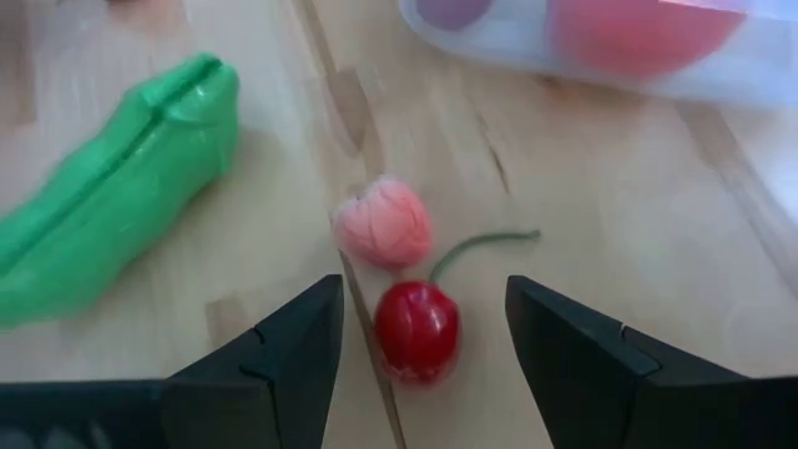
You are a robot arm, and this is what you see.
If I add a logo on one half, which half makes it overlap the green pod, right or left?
Left.

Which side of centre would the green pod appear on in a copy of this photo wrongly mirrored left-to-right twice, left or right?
Left.

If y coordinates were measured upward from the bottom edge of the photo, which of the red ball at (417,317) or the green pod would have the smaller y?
The red ball.

